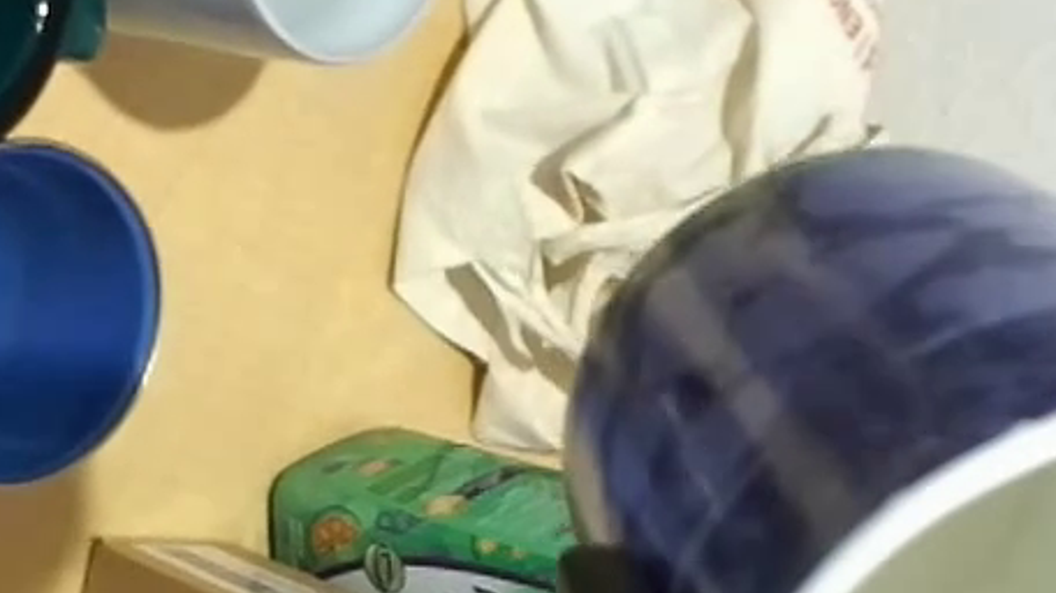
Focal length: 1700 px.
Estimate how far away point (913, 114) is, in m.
0.90
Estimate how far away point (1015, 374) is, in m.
0.14
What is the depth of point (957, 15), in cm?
88.2
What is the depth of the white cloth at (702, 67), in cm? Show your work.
Physical span ≈ 19.6 cm
Edge pixels: (467, 11), (861, 106)
Span in pixels = √((861 - 467)² + (106 - 11)²) = 405 px
Distance from the camera = focal length × physical span / span in pixels = 1700 × 19.6 / 405 = 82.3 cm
